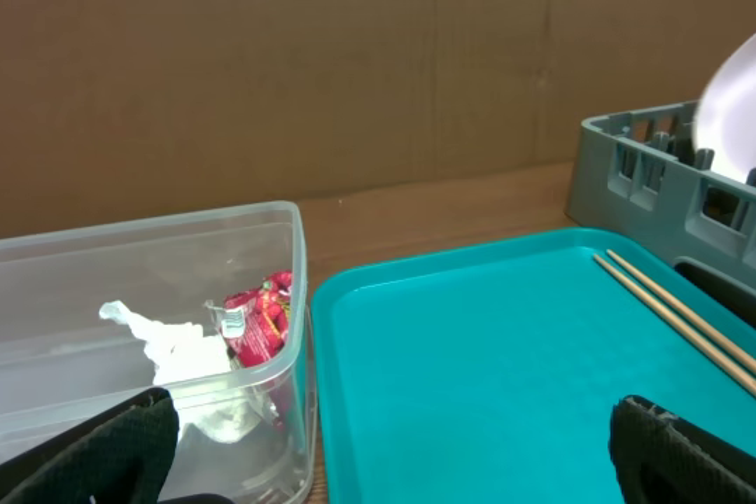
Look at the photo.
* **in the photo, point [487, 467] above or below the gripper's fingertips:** below
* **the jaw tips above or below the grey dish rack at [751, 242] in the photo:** below
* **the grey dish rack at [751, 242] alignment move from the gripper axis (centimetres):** 25.1 to the right, 6.1 down
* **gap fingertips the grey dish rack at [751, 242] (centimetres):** 33.8
